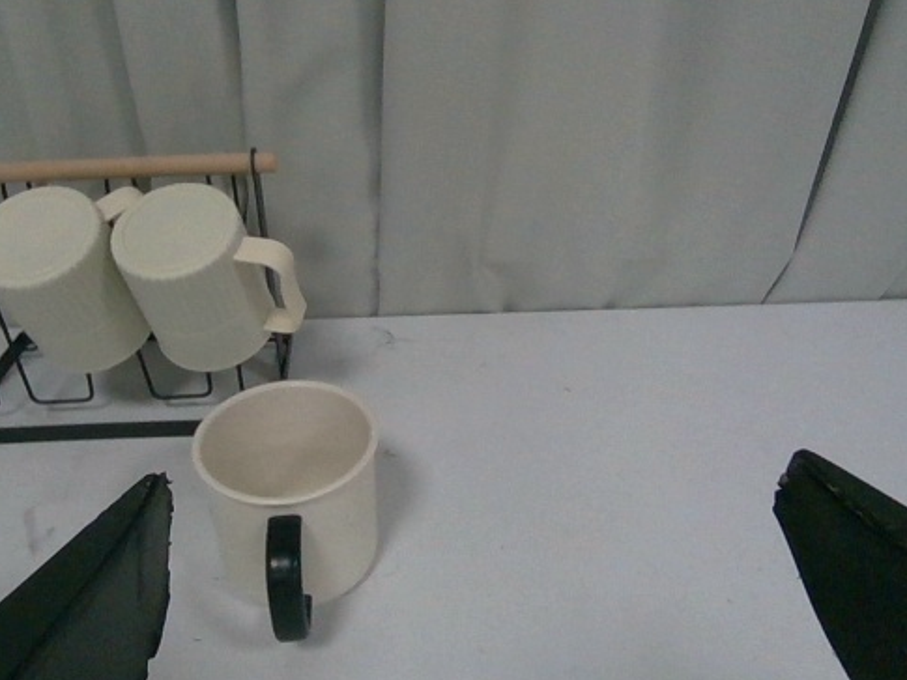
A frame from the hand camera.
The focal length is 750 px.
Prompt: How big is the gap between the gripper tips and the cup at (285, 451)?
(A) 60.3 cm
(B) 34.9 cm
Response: (B) 34.9 cm

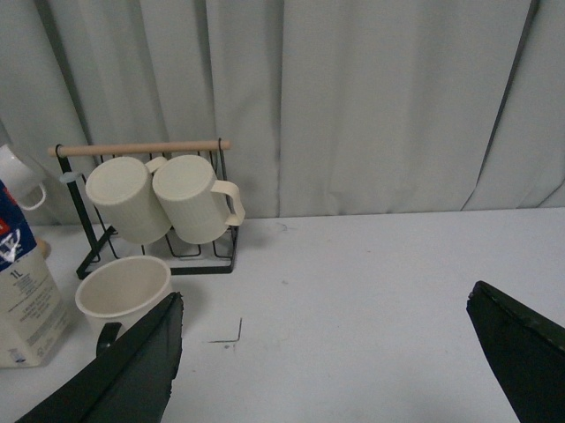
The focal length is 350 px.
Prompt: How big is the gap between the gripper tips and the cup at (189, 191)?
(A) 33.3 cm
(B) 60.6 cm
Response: (A) 33.3 cm

